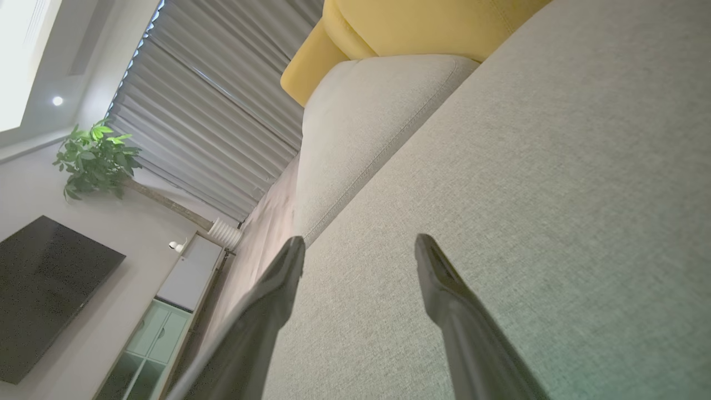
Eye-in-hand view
**Need the closer of the spot at column 158, row 38 and the spot at column 371, row 28 to the camera.**
Should be the spot at column 371, row 28.

**how much farther is the spot at column 221, row 40 compared to the spot at column 554, row 81
(Unit: m)**
Around 2.79 metres, I think.

**What is the depth value of the spot at column 566, row 373? (Unit: m)**
Roughly 0.12 metres.

